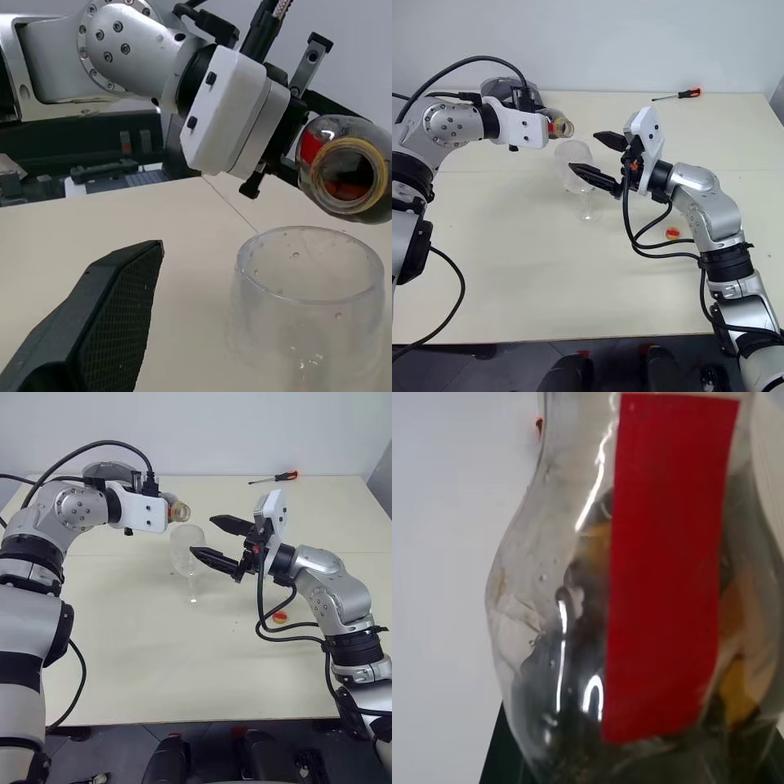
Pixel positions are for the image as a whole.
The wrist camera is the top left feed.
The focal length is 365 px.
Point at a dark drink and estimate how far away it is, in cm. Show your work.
Position in the image: (372, 200)
Edge pixels: (327, 212), (381, 128)
Span in pixels = sqrt((381 - 327)**2 + (212 - 128)**2) = 100 px
Real span ~ 4.1 cm
Distance = focal length * real span / span in pixels = 365 * 4.1 / 100 = 15.0 cm
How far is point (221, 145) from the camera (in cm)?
14.7
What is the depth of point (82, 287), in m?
0.070
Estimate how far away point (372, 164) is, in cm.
14.2
